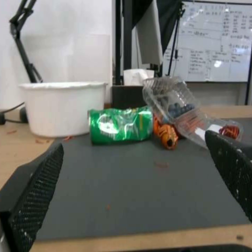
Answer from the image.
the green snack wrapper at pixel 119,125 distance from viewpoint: 34.8 cm.
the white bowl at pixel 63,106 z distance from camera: 36.3 cm.
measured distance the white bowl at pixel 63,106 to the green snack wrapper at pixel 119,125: 12.6 cm.
